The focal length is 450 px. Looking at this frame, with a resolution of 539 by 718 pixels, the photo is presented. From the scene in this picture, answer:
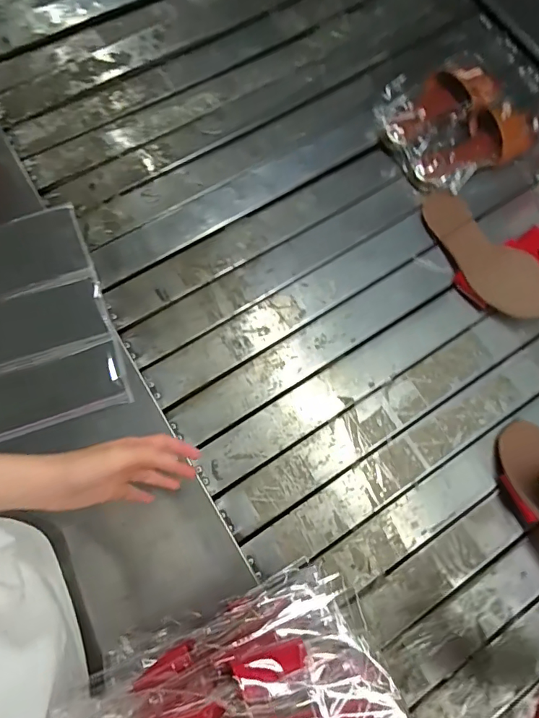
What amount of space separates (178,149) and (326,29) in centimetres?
35.9

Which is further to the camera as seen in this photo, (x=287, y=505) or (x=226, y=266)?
(x=226, y=266)

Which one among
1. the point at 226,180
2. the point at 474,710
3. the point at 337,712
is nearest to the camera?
the point at 337,712

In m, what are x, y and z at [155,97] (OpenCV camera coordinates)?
(-0.192, -0.441, 0.751)

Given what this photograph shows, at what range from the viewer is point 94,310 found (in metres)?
0.61

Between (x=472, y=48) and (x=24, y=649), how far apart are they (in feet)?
3.41

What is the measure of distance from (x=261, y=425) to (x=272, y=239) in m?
0.29

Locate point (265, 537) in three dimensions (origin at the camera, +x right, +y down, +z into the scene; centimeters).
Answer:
(-0.5, 23.0, 57.4)

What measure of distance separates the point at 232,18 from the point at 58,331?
651 millimetres

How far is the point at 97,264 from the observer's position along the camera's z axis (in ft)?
2.17

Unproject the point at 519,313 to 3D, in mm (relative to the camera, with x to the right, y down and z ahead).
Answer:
(358, -66, 639)

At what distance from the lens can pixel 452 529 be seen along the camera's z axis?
592 mm

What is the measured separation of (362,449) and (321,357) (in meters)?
0.14

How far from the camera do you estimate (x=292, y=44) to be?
31.26 inches

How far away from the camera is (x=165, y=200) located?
70.1 centimetres

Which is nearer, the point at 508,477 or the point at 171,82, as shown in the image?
the point at 508,477

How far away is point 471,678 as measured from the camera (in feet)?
1.80

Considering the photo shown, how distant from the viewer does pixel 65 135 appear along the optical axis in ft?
2.37

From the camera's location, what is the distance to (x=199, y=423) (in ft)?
1.99

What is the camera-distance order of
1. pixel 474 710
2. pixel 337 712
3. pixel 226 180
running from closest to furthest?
pixel 337 712
pixel 474 710
pixel 226 180

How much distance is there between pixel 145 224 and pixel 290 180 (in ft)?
0.80

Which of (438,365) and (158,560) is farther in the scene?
(438,365)

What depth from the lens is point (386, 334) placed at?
0.66 m
